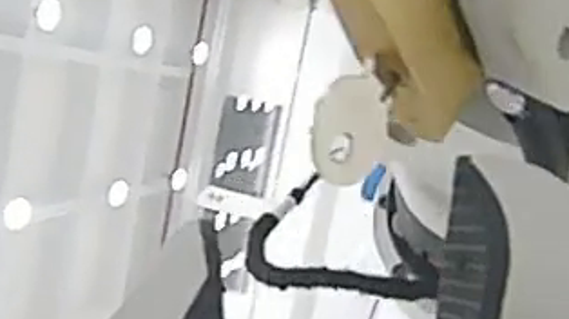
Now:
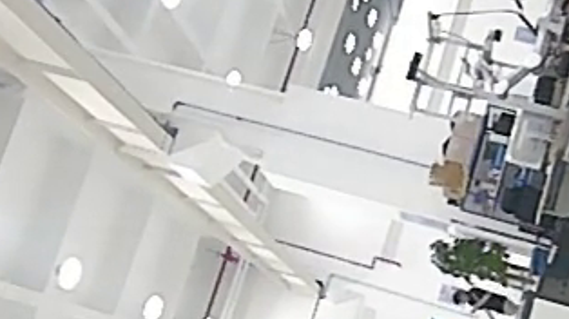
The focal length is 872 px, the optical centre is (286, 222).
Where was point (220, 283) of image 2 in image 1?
[207, 5]
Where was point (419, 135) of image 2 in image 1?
out of view
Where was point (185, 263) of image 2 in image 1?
out of view
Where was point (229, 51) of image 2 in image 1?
out of view
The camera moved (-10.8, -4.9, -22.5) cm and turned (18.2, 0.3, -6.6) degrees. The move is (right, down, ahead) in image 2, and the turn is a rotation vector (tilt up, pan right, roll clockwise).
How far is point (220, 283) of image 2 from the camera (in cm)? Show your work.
Same point in image 1: (207, 5)
Lens distortion: small
Corrected for the turn = (207, 5) rotated by (-18.2, -0.3, 6.6) degrees = (214, 278)
Disparity in x = 214 − 220 = -6 px, too small to triangulate
Depth ≈ 755.2 cm
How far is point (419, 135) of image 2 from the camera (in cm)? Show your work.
Same point in image 1: out of view, so can't triangulate
Depth ≈ 604.1 cm
